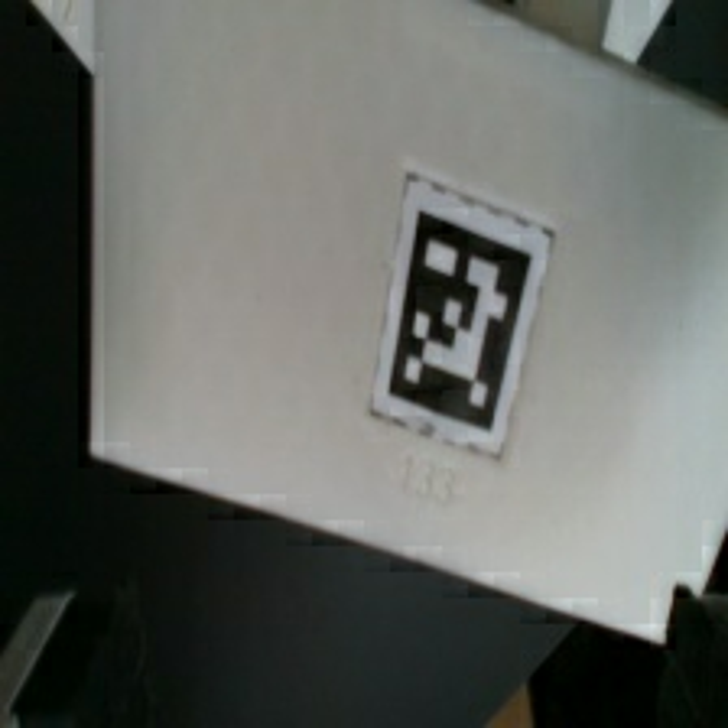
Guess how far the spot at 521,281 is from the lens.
86 mm.

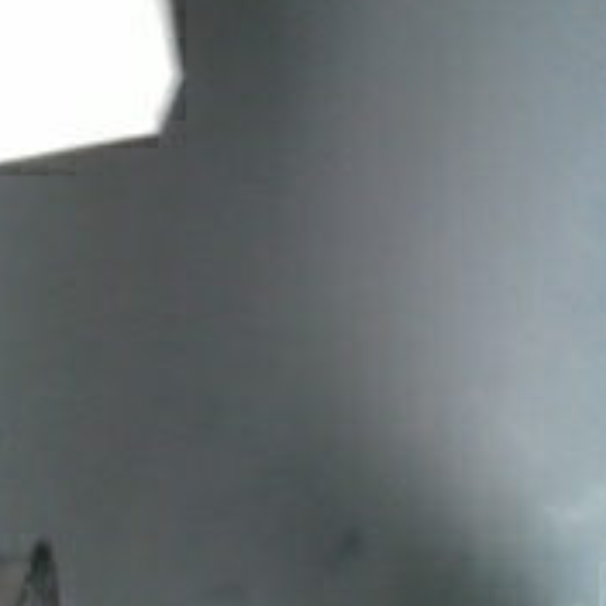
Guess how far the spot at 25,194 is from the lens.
156 mm.

